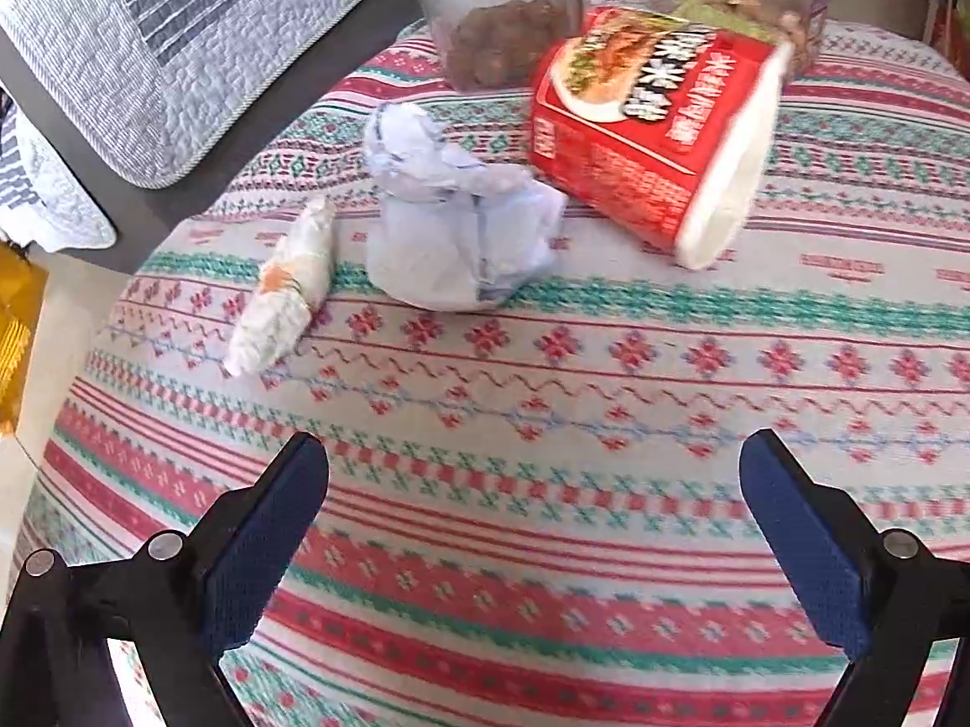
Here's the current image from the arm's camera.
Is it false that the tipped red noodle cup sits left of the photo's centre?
Yes

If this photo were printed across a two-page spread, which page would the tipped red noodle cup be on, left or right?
Right

